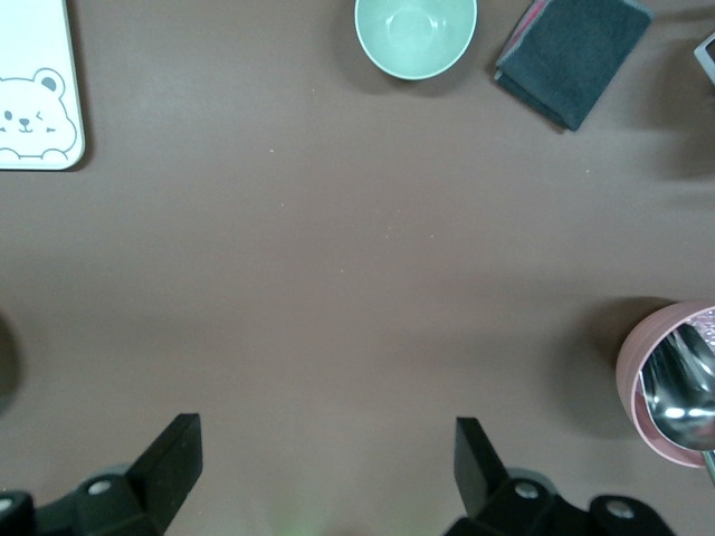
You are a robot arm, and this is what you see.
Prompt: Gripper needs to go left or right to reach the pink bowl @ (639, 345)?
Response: Right.

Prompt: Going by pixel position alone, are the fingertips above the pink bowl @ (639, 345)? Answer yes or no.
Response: No.

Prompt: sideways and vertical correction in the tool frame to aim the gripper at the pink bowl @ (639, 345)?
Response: Right: 321 mm, down: 59 mm.

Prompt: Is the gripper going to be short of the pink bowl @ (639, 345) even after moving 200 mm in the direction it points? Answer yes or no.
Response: Yes.

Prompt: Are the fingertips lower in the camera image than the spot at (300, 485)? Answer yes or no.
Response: No.

